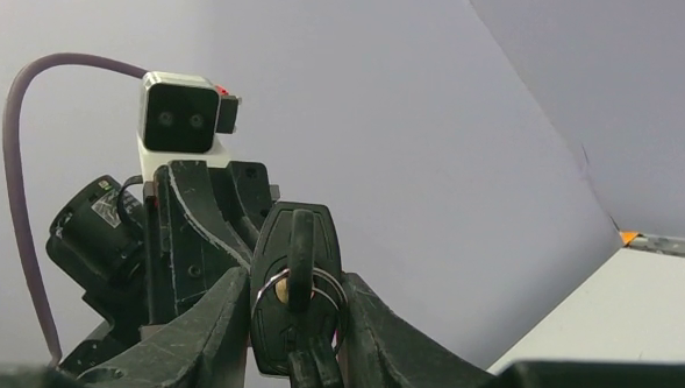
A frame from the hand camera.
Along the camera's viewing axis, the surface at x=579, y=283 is 93.2 cm out.
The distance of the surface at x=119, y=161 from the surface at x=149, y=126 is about 47.9 cm.
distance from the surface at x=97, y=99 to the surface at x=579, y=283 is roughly 86.1 cm
